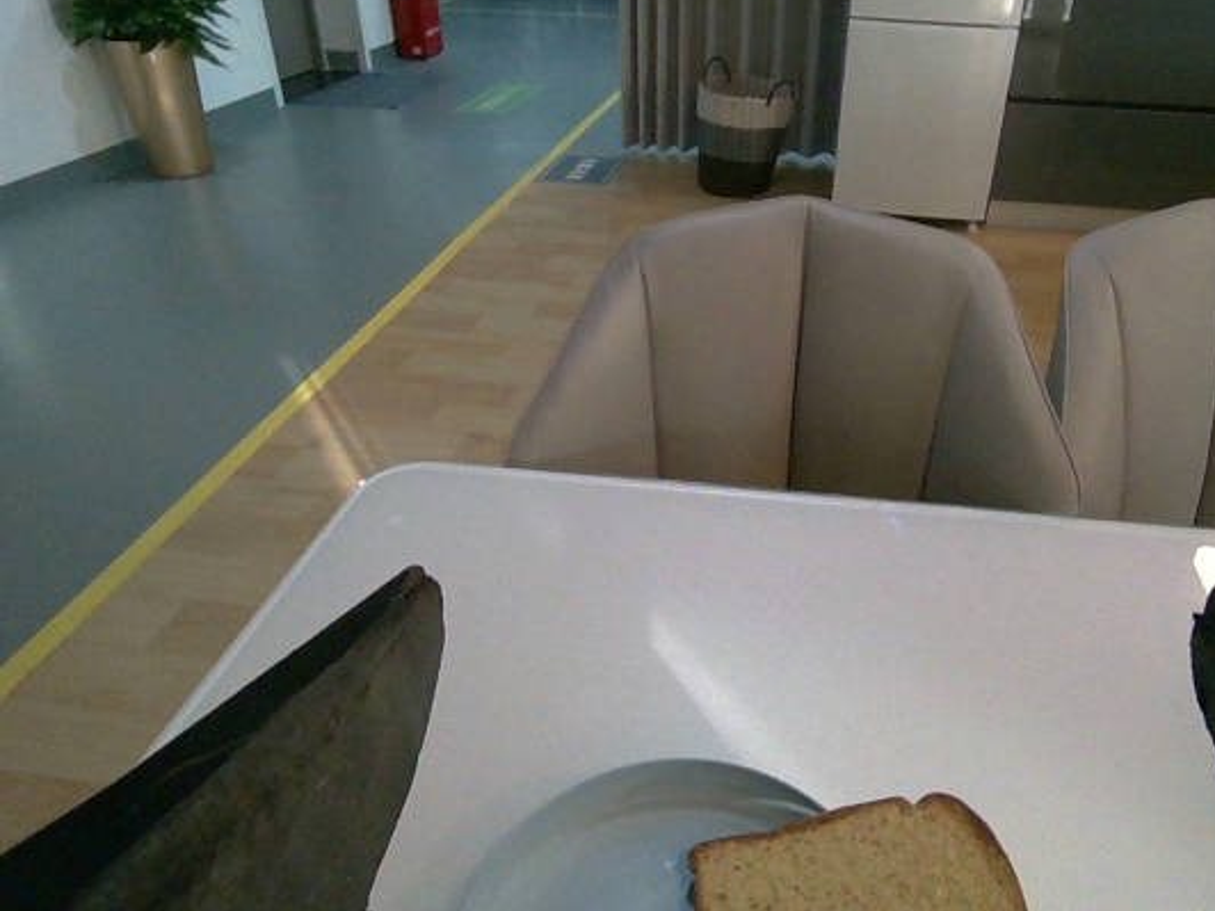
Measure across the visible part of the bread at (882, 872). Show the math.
Actual size ≈ 14.4 cm
Edge pixels: (693, 872), (1015, 872)
Size in pixels = 1015 - 693 = 322 px
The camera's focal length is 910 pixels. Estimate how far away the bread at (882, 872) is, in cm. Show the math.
Depth = focal length × actual size / size in pixels = 910 × 14.4 / 322 = 40.7 cm
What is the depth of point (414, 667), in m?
0.091
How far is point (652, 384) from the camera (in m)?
0.830
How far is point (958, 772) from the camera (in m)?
0.508
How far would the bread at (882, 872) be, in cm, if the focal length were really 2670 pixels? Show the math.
Depth = focal length × actual size / size in pixels = 2670 × 14.4 / 322 = 119.4 cm
